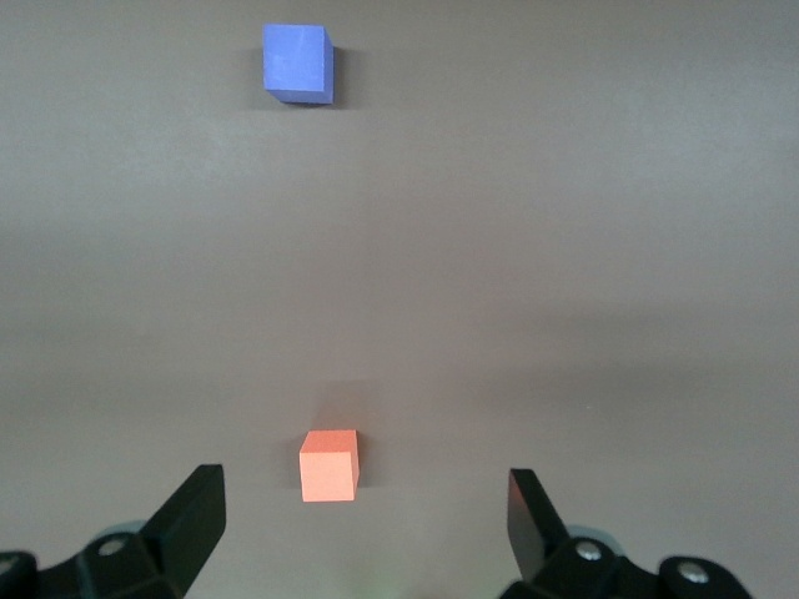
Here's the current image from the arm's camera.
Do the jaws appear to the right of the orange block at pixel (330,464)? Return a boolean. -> True
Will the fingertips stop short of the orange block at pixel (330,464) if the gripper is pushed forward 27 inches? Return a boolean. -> False
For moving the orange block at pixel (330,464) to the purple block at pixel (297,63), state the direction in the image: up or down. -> up
